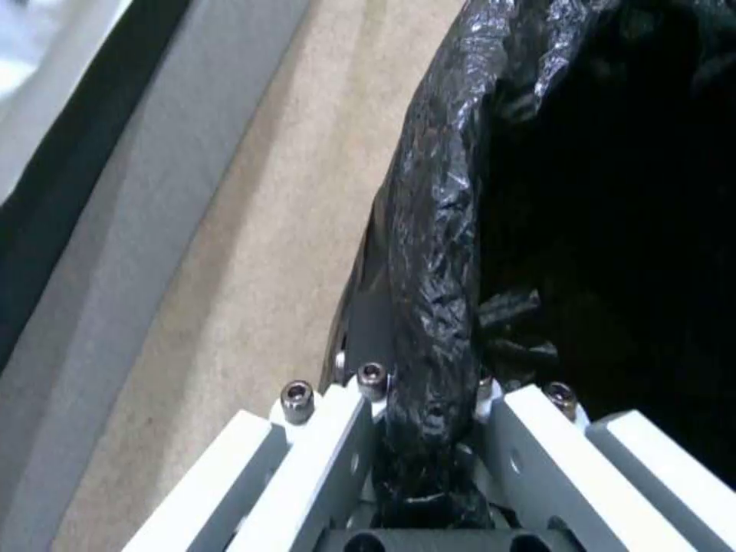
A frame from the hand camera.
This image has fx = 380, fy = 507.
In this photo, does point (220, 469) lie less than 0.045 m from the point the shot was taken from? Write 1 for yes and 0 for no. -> 0
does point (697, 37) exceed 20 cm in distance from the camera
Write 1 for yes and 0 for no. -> 0
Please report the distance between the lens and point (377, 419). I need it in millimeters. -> It's roughly 95 mm from the lens.
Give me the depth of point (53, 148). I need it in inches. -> Maybe 13.2 in.
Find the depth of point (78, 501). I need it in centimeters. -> That's 46.9 cm.
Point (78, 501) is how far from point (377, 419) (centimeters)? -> I'd say 55.7 cm.
